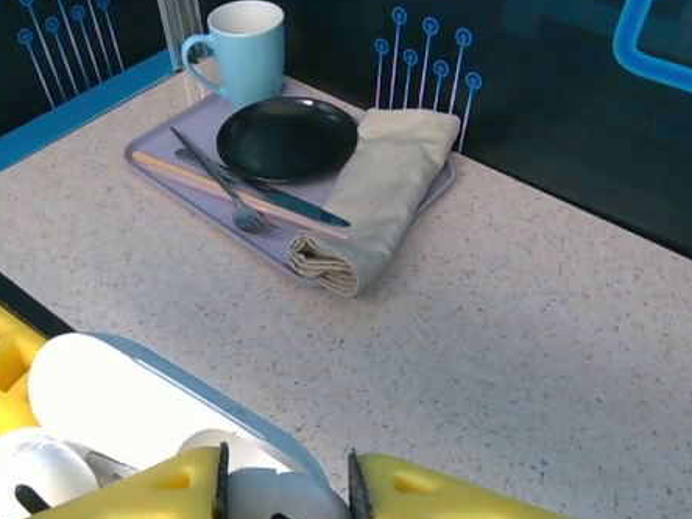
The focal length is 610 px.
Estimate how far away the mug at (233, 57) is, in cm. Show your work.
Physical size: about 11.4 cm
Opposite edges: (233, 2), (233, 106)
Apparent size = 106 - 2 = 104 px
Distance = focal length * physical size / apparent size = 610 * 11.4 / 104 = 66.9 cm
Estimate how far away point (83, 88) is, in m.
0.797
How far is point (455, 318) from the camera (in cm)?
50.4
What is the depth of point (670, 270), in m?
0.526
